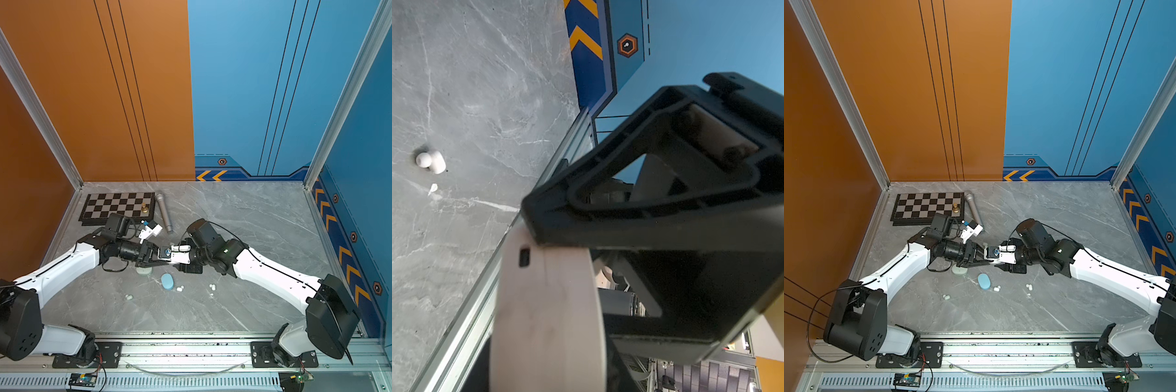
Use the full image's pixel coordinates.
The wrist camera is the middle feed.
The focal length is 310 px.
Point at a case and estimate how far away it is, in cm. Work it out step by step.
Pixel: (547, 334)
Opposite edges: (492, 332), (604, 335)
Size in the image = √((604 − 492)² + (335 − 332)²) = 112 px
True size ≈ 2.5 cm
Depth = focal length × true size / size in the image = 310 × 2.5 / 112 = 6.9 cm
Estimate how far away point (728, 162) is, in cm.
10.3
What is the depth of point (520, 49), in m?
0.444
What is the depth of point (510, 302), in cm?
7.3
